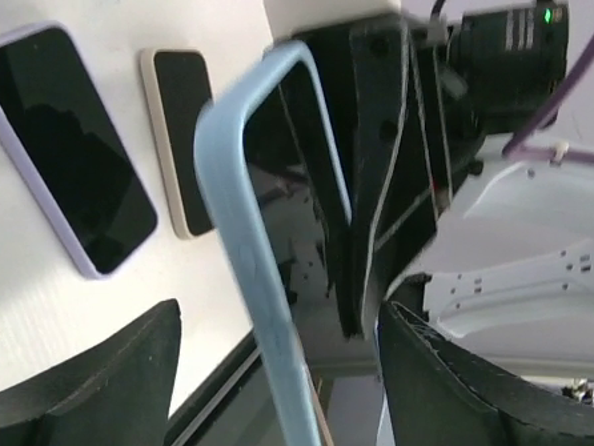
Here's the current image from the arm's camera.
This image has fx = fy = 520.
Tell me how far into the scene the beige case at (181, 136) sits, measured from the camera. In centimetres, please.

41.1 cm.

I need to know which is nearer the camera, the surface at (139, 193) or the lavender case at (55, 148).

The lavender case at (55, 148) is closest.

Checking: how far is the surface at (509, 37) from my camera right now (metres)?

About 0.273 m from the camera.

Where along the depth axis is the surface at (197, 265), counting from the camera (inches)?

Somewhere near 17.2 in.

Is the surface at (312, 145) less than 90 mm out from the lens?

no

